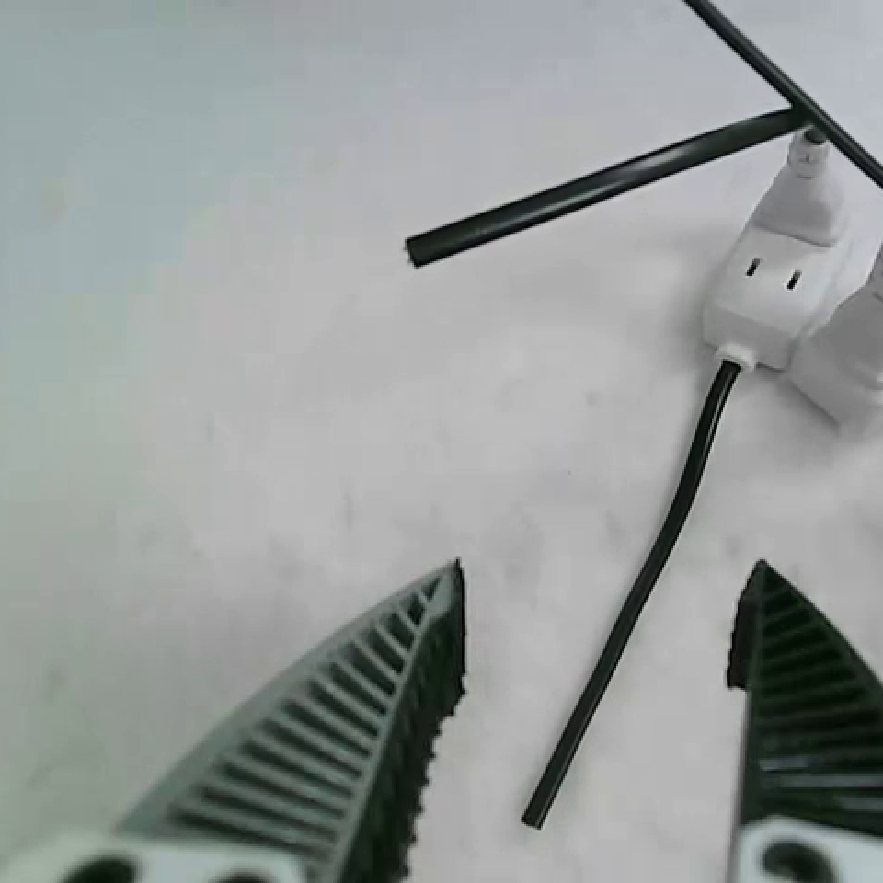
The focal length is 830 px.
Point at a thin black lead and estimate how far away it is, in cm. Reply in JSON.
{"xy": [657, 554], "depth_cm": 22.3}
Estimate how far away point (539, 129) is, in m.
0.322
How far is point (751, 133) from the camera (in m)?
0.165
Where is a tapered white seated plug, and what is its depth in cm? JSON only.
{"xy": [869, 332], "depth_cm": 21.1}
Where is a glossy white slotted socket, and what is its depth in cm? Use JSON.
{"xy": [771, 276], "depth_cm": 24.3}
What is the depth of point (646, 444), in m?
0.243
